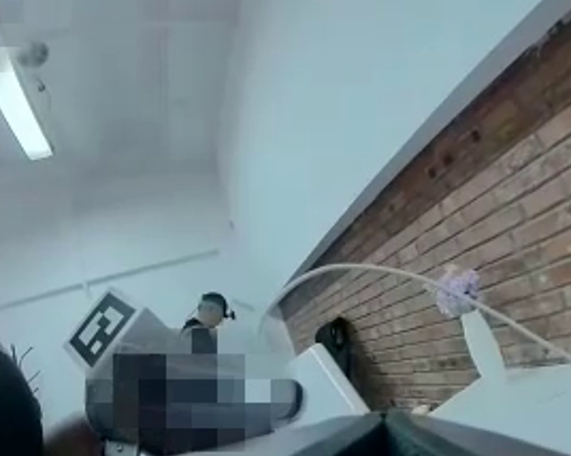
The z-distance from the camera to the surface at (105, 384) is 202 millimetres.
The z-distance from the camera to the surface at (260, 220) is 2295 millimetres.
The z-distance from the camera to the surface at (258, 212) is 2300 millimetres.
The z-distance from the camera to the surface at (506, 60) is 534 millimetres.
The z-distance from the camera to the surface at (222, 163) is 3199 millimetres.
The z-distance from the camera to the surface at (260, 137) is 1960 millimetres.
